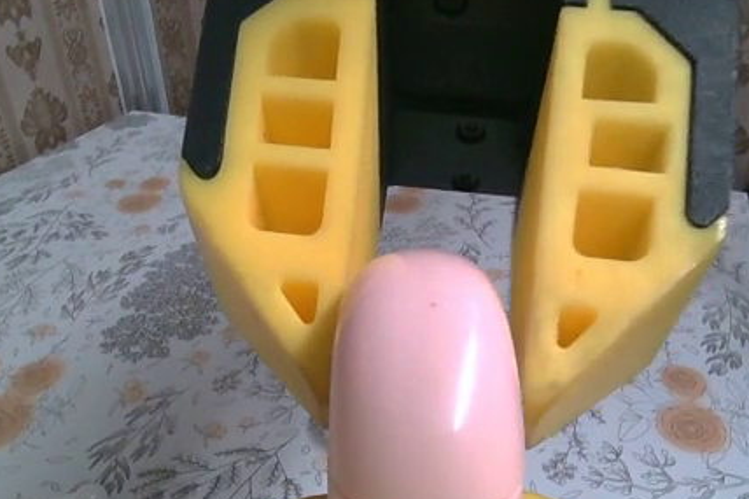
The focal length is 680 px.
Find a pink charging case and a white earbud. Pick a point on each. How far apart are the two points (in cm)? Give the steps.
Pink charging case: at (424, 389), depth: about 6.5 cm
White earbud: at (90, 498), depth: about 33.7 cm
Difference in the image plane: about 18.6 cm
Depth difference = 33.7 - 6.5 = 27.2 cm
Distance = sqrt(difference in the image plane^2 + depth difference^2) = sqrt(18.6^2 + 27.2^2) = 33.0 cm
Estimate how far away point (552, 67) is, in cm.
10.2
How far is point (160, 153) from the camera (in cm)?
72.5
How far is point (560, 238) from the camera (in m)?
0.091
